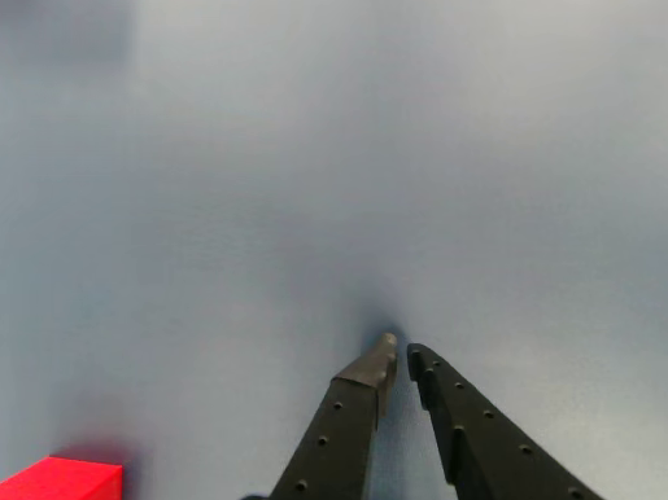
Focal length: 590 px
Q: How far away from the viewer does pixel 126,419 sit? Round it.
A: Looks like 6 inches.
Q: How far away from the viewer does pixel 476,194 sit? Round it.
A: Depth: 6 inches.
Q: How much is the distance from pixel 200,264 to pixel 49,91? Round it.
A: Around 3 inches, point to point.
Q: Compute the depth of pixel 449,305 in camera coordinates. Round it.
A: Maybe 6 inches.
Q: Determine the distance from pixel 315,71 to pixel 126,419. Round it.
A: 4 inches or so.
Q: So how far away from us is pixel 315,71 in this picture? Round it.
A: Roughly 6 inches from the viewpoint.
